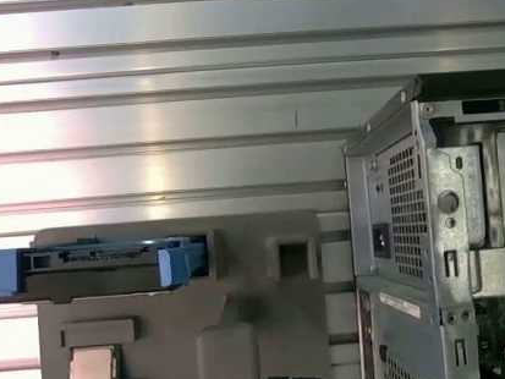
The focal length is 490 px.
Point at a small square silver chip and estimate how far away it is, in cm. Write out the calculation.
Position in the image: (93, 363)
Opposite edges: (70, 370), (116, 370)
Span in the image = 116 - 70 = 46 px
Real span ≈ 3.4 cm
Depth = focal length · real span / span in the image = 490 · 3.4 / 46 = 36.2 cm
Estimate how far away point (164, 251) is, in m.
0.21
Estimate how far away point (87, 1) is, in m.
0.39
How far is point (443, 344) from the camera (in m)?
0.20
